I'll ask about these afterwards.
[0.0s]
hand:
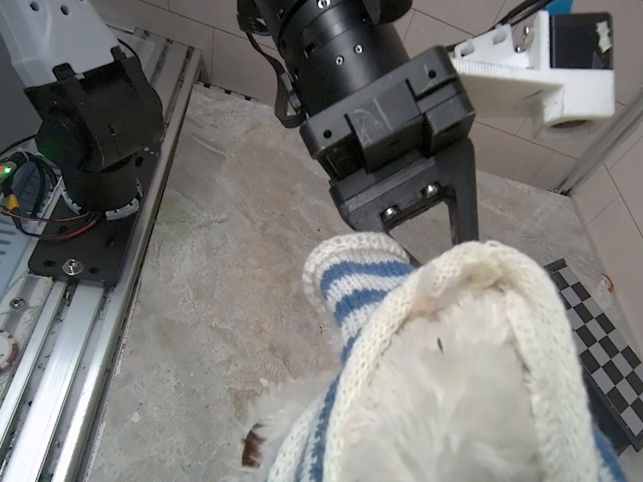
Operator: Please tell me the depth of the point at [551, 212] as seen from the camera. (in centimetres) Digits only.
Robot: 73.4
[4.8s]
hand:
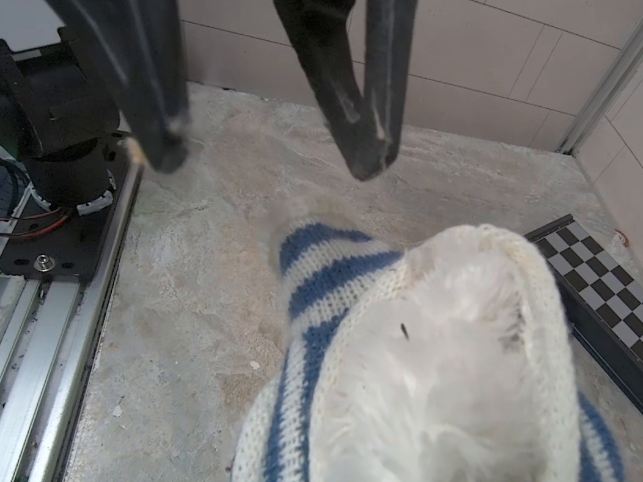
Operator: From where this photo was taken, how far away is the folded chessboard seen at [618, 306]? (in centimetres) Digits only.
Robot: 46.5
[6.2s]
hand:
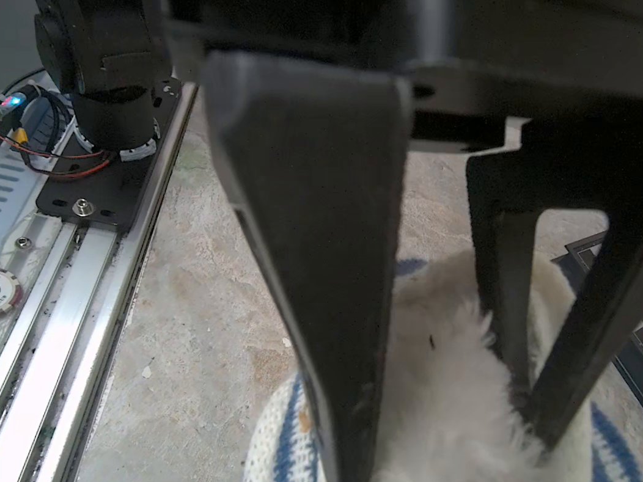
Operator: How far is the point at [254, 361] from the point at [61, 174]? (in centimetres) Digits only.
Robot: 22.4
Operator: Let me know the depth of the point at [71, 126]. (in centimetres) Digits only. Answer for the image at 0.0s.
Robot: 36.4
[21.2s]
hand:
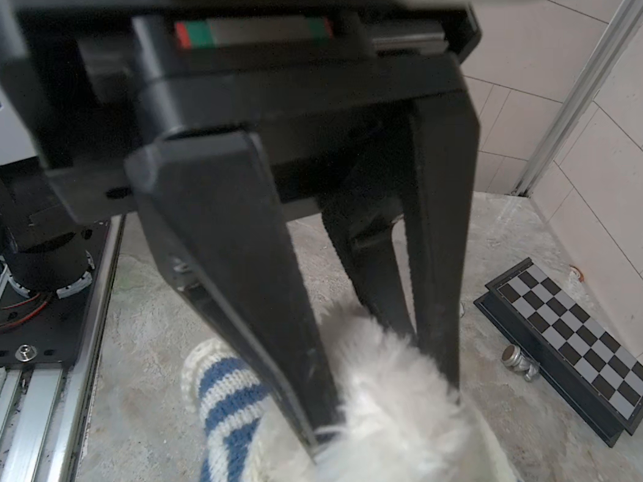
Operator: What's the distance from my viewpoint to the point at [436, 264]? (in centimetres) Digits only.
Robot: 9.2
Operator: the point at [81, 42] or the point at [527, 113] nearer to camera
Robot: point at [81, 42]
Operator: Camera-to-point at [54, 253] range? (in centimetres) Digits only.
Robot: 42.7
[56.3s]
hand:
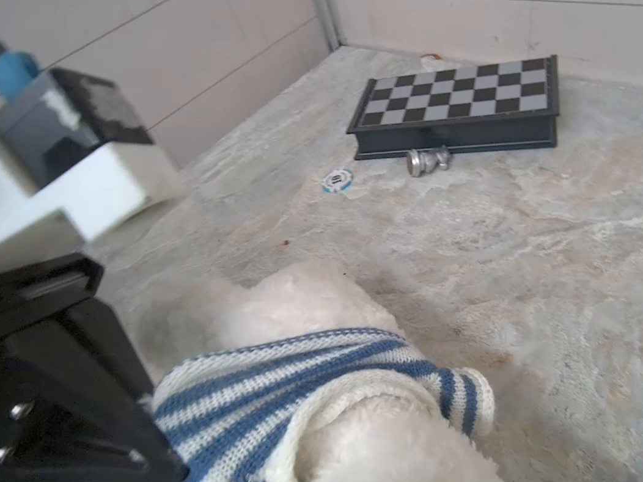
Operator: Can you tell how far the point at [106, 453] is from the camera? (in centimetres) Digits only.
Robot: 18.0
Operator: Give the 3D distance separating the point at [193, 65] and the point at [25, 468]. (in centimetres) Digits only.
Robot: 66.5
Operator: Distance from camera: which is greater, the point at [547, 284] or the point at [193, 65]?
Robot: point at [193, 65]
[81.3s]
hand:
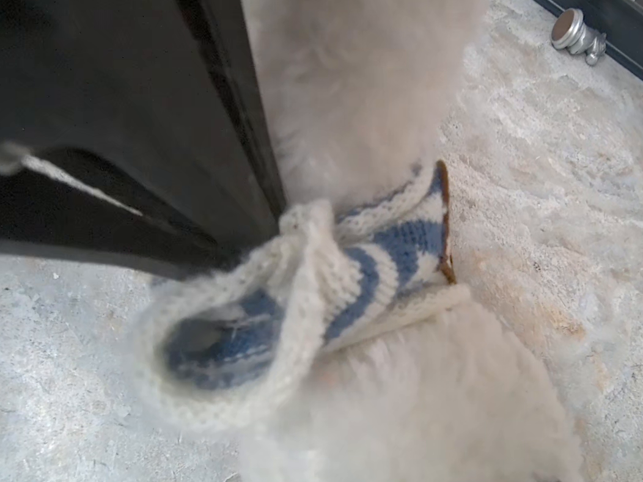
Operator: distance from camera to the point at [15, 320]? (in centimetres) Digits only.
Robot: 21.8
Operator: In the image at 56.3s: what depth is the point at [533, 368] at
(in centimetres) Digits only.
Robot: 29.1
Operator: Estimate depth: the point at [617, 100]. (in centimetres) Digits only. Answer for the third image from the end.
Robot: 66.5
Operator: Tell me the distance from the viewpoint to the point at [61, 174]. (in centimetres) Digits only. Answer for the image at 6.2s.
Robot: 40.1
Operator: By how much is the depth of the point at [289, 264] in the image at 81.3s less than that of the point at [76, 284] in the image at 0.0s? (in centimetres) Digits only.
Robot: 34.7
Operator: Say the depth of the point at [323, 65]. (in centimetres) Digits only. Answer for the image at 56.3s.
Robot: 78.7
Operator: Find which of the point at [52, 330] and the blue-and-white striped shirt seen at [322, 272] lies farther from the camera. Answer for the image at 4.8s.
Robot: point at [52, 330]
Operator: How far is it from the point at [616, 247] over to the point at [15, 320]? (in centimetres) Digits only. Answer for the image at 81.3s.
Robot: 36.3
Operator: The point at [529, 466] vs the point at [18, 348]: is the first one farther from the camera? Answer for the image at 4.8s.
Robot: Nope.
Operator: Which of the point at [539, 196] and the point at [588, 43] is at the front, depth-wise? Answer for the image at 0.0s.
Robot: point at [588, 43]
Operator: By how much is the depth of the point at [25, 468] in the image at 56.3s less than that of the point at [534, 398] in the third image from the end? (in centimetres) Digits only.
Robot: 31.0
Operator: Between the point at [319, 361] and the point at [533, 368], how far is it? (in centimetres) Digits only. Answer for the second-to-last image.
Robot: 19.5
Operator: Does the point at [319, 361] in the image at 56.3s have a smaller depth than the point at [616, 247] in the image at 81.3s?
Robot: Yep.
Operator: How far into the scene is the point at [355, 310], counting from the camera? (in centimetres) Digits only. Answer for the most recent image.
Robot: 8.1
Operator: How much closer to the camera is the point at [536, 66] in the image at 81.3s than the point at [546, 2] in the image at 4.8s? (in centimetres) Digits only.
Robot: 29.0
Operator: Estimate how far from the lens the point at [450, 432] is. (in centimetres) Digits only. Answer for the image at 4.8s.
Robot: 7.6
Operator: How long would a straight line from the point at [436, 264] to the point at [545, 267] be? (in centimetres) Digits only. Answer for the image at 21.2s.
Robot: 67.9
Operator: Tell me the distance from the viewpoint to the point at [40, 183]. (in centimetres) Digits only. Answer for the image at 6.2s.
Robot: 40.8
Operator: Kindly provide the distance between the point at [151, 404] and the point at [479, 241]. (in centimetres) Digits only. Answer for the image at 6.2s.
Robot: 29.9
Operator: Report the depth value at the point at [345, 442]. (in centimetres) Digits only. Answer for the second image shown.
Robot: 8.5
